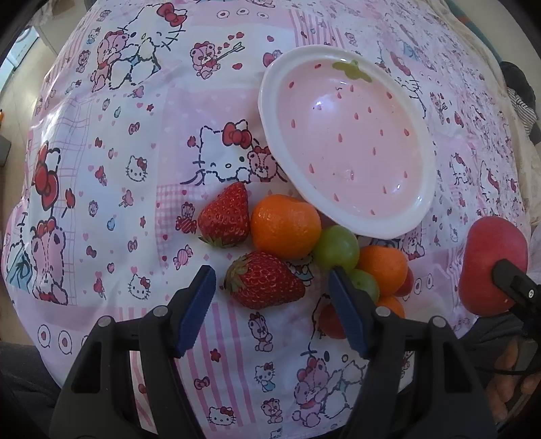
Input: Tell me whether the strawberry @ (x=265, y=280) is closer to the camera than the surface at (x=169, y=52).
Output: Yes.
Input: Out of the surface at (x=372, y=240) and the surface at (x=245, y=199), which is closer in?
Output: surface at (x=245, y=199)
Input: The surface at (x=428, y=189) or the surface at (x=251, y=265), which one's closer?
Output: surface at (x=251, y=265)
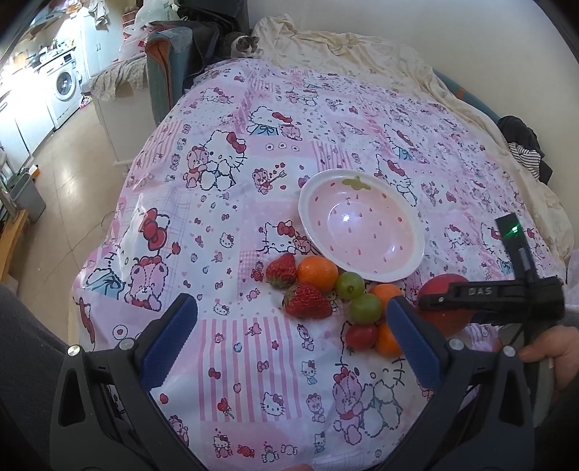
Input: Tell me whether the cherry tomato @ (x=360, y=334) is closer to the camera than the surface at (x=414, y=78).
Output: Yes.
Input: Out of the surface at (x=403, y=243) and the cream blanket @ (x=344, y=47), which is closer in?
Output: surface at (x=403, y=243)
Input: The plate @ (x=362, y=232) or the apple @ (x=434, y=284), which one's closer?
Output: apple
